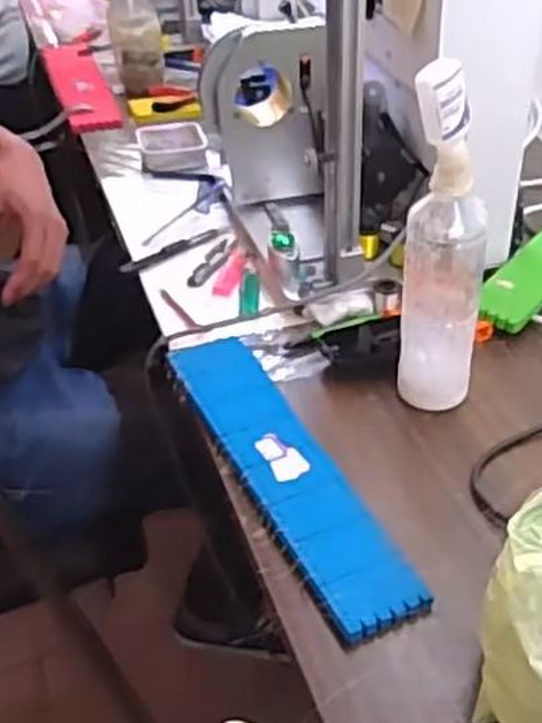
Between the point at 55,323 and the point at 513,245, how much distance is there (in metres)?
0.528

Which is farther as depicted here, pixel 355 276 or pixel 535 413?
pixel 355 276

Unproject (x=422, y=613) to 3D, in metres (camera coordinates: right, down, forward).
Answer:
(0.102, 0.170, 0.557)

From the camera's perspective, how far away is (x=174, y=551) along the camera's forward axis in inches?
50.21

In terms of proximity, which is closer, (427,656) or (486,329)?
(427,656)

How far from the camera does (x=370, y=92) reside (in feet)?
3.091

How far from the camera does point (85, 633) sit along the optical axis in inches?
37.48

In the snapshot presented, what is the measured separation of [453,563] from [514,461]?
0.420 ft

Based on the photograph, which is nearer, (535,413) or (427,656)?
(427,656)

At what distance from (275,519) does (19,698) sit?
851mm

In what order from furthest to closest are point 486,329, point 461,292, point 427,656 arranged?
point 486,329, point 461,292, point 427,656

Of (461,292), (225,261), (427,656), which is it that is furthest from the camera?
(225,261)

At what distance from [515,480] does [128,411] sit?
42.2 centimetres

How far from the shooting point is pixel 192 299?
0.867 meters

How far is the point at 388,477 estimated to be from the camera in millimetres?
669

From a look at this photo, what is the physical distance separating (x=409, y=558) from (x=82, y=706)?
2.918 feet

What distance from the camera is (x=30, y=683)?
4.226 ft

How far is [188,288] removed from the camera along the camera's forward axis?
0.889 metres

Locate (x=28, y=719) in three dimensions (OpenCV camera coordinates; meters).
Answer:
(-0.353, 0.529, 1.269)

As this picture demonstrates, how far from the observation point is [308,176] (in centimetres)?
96.9

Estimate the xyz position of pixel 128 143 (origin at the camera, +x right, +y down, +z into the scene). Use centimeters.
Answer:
(-17.6, -27.5, 116.5)

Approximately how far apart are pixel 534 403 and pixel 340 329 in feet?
0.618

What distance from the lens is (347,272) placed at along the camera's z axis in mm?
830
